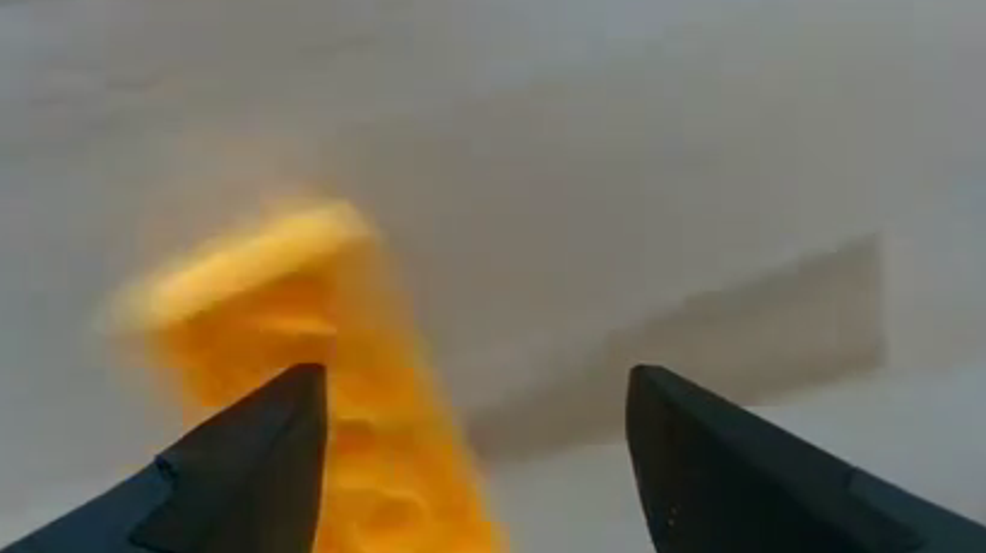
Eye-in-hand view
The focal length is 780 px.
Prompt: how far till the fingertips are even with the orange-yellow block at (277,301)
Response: ~0.7 cm

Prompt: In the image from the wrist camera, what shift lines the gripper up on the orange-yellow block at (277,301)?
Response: 3.0 cm to the left, then 1.3 cm up

